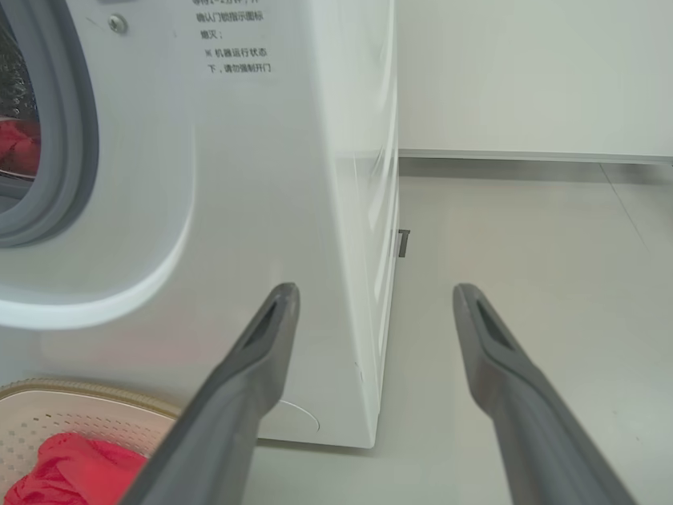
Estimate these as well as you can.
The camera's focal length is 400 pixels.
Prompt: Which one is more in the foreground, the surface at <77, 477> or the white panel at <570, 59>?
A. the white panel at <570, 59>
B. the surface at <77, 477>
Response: B

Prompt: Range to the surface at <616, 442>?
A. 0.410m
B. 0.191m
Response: A

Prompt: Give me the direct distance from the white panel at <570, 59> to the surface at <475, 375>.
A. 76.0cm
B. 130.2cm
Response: A

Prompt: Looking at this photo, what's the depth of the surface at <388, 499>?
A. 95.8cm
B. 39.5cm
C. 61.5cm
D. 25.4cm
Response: B

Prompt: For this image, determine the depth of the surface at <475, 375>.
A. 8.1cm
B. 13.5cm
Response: A

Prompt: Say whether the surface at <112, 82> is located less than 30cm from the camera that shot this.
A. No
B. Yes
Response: B

